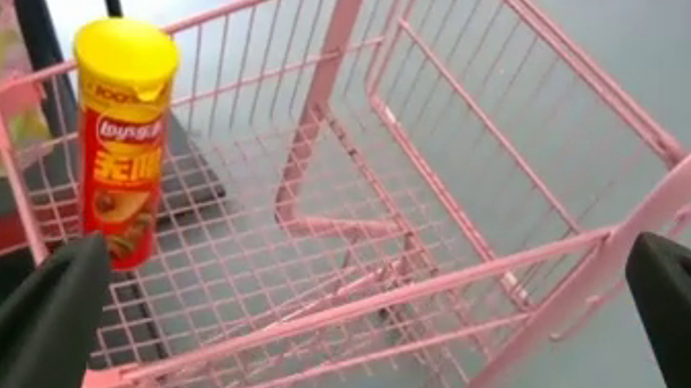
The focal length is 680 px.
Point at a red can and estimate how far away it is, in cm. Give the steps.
Location: (122, 142)
Endpoints: (80, 144), (165, 144)
Size in the image = 165 − 80 = 85 px
Real size ≈ 6.0 cm
Distance from the camera = focal length × real size ÷ size in the image = 680 × 6.0 ÷ 85 = 48.0 cm
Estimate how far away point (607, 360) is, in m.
1.233
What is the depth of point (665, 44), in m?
1.859
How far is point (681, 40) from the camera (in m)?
1.871
